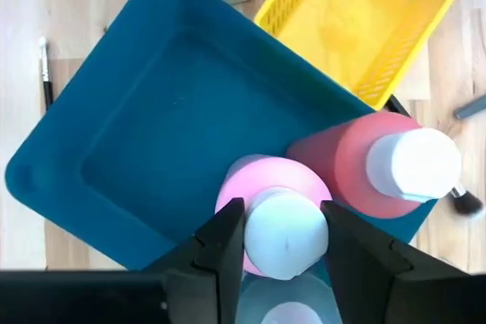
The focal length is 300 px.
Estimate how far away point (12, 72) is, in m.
0.254
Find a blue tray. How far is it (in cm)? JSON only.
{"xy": [191, 94], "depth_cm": 26.6}
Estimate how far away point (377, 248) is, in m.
0.068
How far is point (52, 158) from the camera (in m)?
0.227
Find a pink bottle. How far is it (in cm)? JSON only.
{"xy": [275, 250], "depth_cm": 9.2}
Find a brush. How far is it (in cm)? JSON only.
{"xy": [469, 205], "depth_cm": 26.8}
